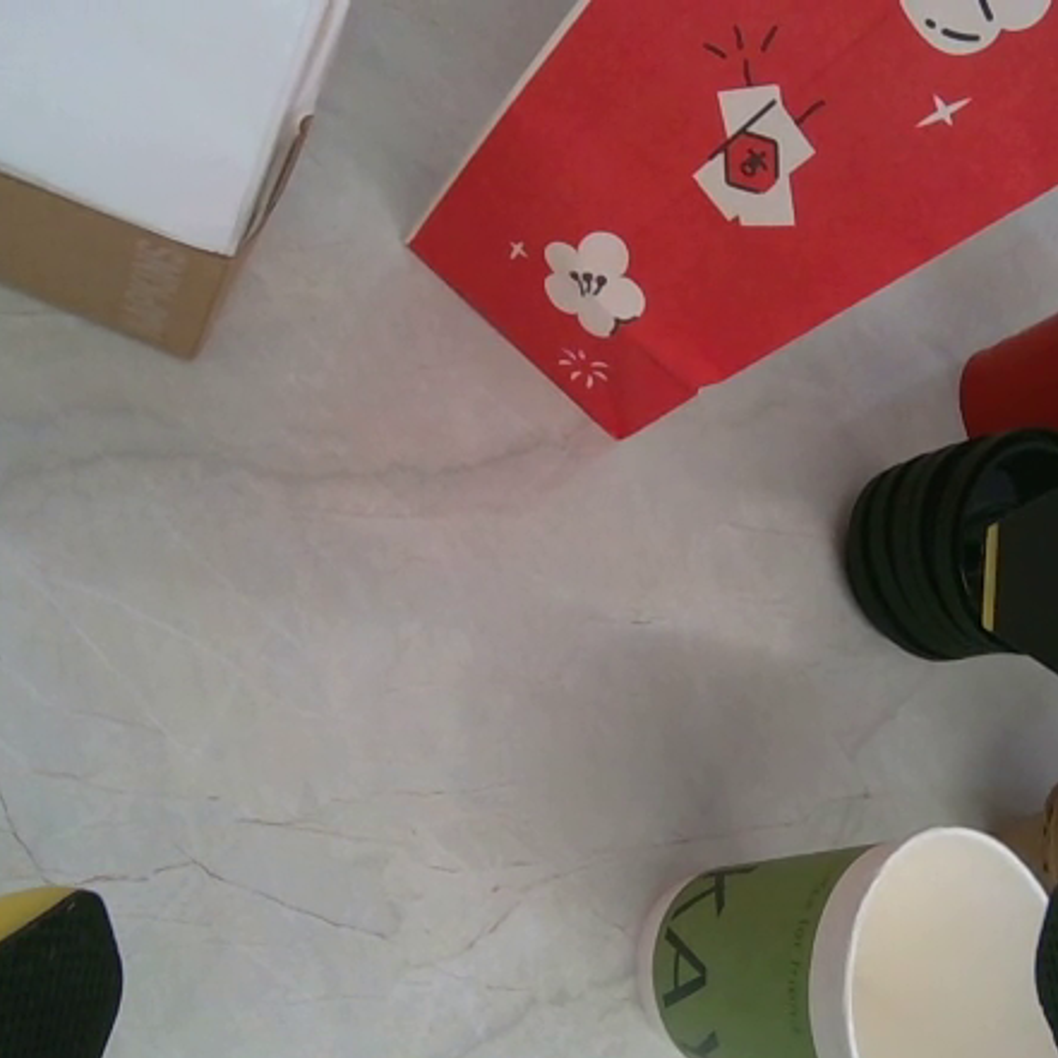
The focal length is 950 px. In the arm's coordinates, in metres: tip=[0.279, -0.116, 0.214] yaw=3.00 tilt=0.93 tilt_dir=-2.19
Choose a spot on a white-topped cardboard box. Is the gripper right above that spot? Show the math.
White-topped cardboard box: pixel (56, 121)
Going straight down, the gripper lands at: (185, 918)
Error right in the picture: about -0.065 m
Error up in the picture: about 0.185 m
Picture right, in the arm's axes = (cos(yaw), sin(yaw)) = (cos(3.00), sin(3.00)) = (-0.990, 0.141)
Picture up, in the arm's axes = (-sin(yaw), cos(yaw)) = (-0.141, -0.990)
Move = error right * picture right + error up * picture up = -0.065 * (-0.990, 0.141) + 0.185 * (-0.141, -0.990) = (0.038, -0.192) m
Target = tip + move = (0.279, -0.116) + (0.038, -0.192) = (0.317, -0.308) m
Distance to move = sqrt(0.038^2 + (-0.192)^2) = 0.196 m
Lined up (within 0.02 m)? 0.196 >= 0.02, so no
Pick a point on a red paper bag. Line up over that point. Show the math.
Red paper bag: pixel (824, 169)
Going straight down, the gripper lands at: (185, 918)
Error right in the picture: about 0.106 m
Error up in the picture: about 0.184 m
Picture right, in the arm's axes = (cos(yaw), sin(yaw)) = (cos(3.00), sin(3.00)) = (-0.990, 0.141)
Picture up, in the arm's axes = (-sin(yaw), cos(yaw)) = (-0.141, -0.990)
Move = error right * picture right + error up * picture up = 0.106 * (-0.990, 0.141) + 0.184 * (-0.141, -0.990) = (-0.131, -0.167) m
Target = tip + move = (0.279, -0.116) + (-0.131, -0.167) = (0.148, -0.283) m
Distance to move = sqrt((-0.131)^2 + (-0.167)^2) = 0.212 m
Lined up before moving (within 0.02 m)? 0.212 >= 0.02, so no
